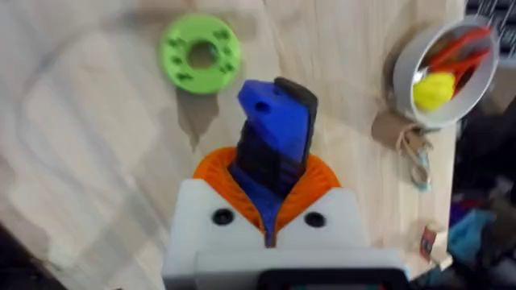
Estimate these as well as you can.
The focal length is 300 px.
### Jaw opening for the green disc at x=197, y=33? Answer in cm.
8.6

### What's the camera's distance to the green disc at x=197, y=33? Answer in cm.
31.9

